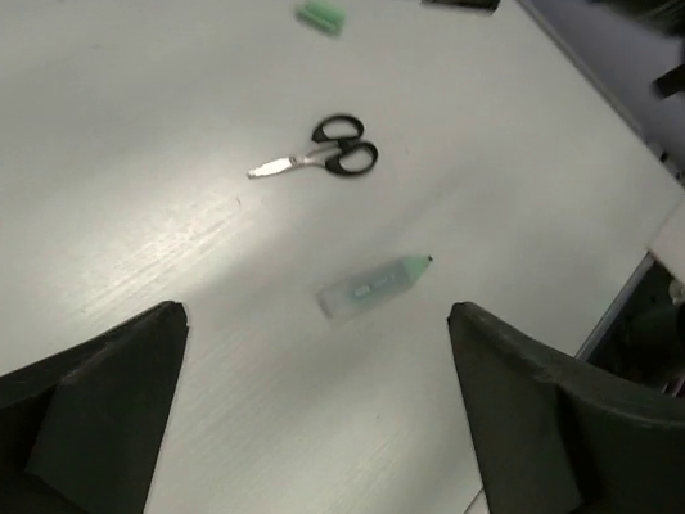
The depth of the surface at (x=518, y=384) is 9.6 cm.
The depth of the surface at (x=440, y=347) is 40.8 cm.
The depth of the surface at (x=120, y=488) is 10.5 cm.
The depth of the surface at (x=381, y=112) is 47.0 cm.
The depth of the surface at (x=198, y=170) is 38.4 cm.
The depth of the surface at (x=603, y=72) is 64.2 cm.
